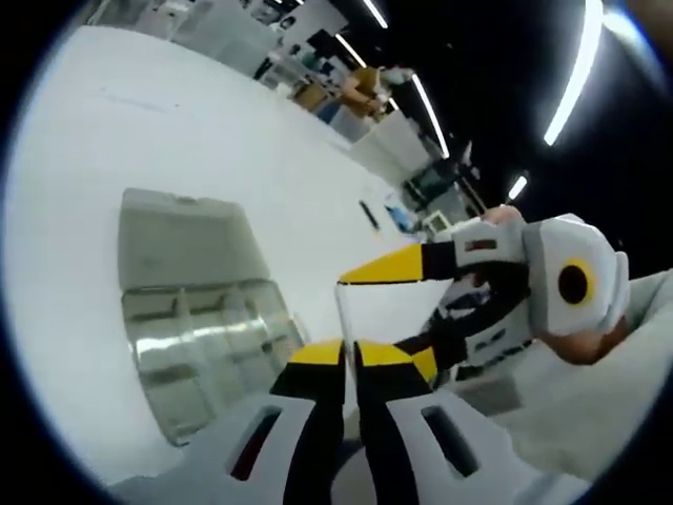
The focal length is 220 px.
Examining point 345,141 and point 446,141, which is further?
point 446,141

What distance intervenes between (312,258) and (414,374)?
328mm

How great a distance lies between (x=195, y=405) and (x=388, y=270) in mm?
199

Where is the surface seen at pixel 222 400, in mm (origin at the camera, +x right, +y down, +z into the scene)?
(-115, 144, 145)

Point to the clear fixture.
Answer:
(195,321)

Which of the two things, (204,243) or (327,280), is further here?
(327,280)

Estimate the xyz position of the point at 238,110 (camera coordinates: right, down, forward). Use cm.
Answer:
(-29.7, -36.8, 48.0)

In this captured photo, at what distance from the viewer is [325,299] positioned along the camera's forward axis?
0.349 m

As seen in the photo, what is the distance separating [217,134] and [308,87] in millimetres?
3494

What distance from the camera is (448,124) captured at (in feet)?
13.292

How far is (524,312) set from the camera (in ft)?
0.371

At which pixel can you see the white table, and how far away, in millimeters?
(189, 137), 291 millimeters

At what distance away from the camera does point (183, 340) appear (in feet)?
0.500

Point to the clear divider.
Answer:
(345, 317)

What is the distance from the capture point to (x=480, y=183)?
4483 millimetres

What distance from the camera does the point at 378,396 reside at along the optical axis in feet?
0.199

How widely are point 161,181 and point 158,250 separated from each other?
0.121 m

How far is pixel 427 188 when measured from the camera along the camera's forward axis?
1.982 meters

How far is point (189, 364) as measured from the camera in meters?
0.143

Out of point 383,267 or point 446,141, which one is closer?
point 383,267
